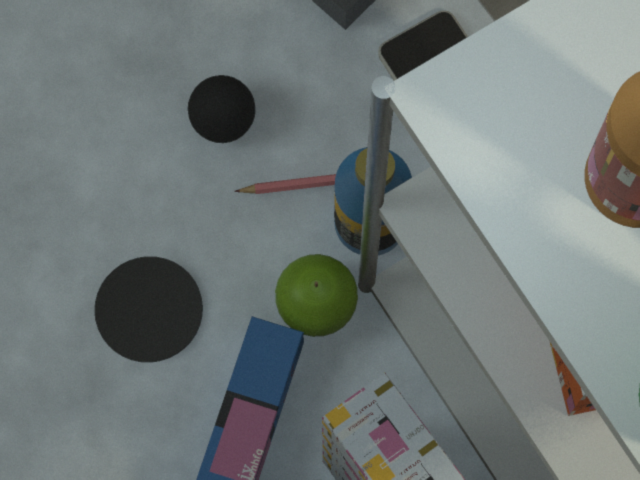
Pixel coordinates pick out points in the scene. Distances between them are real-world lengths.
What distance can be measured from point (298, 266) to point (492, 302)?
240 mm

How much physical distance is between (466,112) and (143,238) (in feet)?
1.71

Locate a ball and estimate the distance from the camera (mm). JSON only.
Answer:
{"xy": [221, 109], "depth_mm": 1459}

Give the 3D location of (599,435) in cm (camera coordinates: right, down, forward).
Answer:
(18.8, 13.2, 120.1)

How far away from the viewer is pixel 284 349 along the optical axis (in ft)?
4.66

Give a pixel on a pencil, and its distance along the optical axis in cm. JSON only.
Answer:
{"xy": [289, 184], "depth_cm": 149.0}

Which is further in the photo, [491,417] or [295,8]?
[295,8]

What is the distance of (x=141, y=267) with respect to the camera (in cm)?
147.6

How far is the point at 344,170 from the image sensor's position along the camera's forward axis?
138.0 cm

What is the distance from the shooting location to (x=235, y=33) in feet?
5.04

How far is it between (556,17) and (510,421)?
0.48 m

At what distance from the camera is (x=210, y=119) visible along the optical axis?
1.46 metres

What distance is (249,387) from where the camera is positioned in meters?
1.41

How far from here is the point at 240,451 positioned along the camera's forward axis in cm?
139.7

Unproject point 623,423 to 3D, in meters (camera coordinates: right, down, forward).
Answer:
(0.166, 0.101, 0.976)

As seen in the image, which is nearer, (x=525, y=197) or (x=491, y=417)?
(x=525, y=197)

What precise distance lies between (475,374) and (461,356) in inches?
0.73

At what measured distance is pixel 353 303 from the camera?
142.7 cm

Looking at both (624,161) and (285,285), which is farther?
(285,285)
